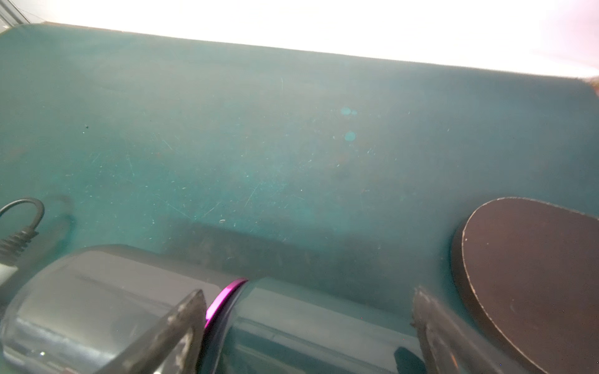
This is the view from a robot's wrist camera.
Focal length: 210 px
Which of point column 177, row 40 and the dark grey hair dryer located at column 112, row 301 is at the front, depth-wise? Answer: dark grey hair dryer located at column 112, row 301
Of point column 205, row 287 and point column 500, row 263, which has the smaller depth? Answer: point column 205, row 287
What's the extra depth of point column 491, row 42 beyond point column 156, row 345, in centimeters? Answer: 24.8
